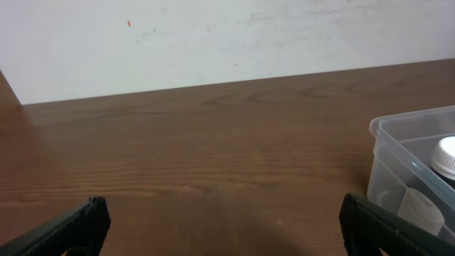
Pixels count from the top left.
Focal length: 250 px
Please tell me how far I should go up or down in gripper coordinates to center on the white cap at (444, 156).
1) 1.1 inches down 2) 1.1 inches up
1) 1.1 inches down
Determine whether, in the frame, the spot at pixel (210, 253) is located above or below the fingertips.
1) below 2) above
1) below
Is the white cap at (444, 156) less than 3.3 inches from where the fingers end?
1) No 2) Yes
1) No
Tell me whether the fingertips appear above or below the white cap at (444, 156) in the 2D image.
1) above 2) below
2) below
